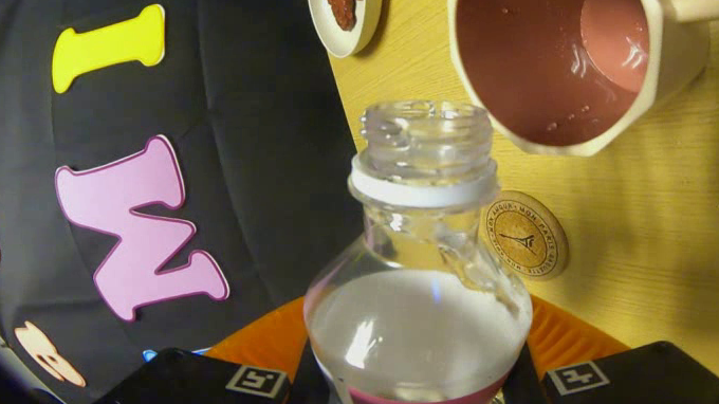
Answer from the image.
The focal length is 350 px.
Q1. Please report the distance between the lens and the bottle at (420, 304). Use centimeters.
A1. 8.5 cm

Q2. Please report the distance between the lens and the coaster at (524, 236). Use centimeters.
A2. 28.6 cm

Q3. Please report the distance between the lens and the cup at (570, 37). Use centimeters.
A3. 13.8 cm

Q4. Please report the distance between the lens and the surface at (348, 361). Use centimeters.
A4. 8.3 cm

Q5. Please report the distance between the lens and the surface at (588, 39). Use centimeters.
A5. 14.0 cm

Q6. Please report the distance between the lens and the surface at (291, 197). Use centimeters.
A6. 66.7 cm

